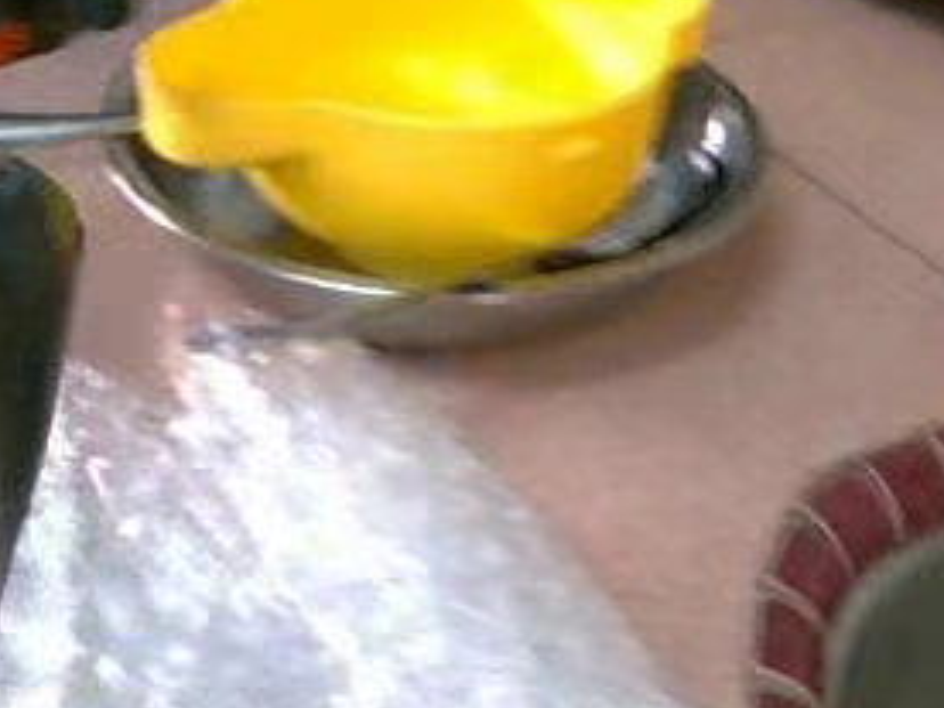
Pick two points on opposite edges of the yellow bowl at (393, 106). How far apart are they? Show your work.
Real span ~ 11.4 cm
Endpoints: (139, 86), (657, 128)
Apparent span = sqrt((657 - 139)**2 + (128 - 86)**2) = 520 px
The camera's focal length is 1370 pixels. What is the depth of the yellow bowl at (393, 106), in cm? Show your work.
Distance from the camera = focal length * real span / apparent span = 1370 * 11.4 / 520 = 30.0 cm
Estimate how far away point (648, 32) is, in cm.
33.9
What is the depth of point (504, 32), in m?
0.37
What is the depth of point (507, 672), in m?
0.18
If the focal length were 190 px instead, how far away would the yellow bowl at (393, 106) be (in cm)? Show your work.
Distance from the camera = focal length * real span / apparent span = 190 * 11.4 / 520 = 4.2 cm
